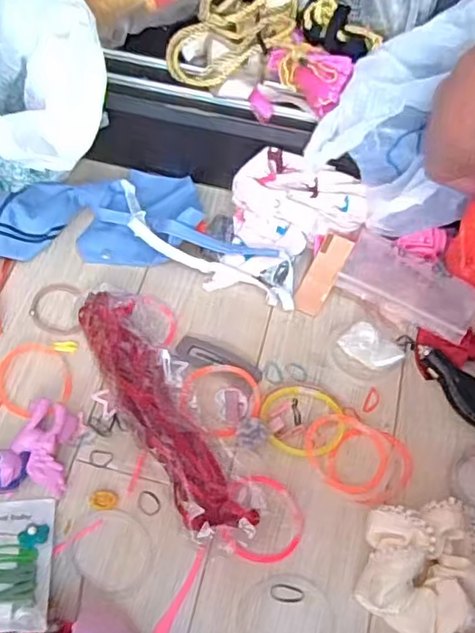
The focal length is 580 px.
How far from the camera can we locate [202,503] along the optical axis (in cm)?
42.1

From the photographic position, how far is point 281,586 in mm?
425

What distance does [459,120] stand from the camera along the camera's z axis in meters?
0.445

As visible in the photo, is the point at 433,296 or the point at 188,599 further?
the point at 433,296

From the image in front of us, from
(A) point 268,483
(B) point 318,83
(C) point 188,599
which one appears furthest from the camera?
(B) point 318,83

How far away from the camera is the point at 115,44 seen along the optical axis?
24.36 inches

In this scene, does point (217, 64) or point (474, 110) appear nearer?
point (474, 110)

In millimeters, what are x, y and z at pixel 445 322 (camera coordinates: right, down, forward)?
(185, 9, 542)

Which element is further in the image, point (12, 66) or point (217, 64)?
point (217, 64)

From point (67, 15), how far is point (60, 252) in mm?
211

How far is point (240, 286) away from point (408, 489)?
24.4 cm

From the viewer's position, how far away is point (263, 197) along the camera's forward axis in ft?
1.952

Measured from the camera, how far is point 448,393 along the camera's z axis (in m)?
0.531

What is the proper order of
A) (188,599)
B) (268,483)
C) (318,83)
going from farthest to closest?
(318,83) → (268,483) → (188,599)

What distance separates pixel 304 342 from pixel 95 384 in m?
0.199

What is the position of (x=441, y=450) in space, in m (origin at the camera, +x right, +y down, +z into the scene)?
(0.175, 0.118, 0.502)

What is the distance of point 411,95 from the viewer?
0.531 metres

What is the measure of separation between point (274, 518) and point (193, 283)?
24.5 cm

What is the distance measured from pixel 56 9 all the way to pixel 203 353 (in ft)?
0.947

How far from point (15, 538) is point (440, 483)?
1.141 ft

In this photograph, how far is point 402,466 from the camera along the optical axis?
487 millimetres

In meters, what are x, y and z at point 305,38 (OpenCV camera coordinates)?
(0.060, -0.250, 0.584)

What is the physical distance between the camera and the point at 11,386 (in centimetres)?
49.3
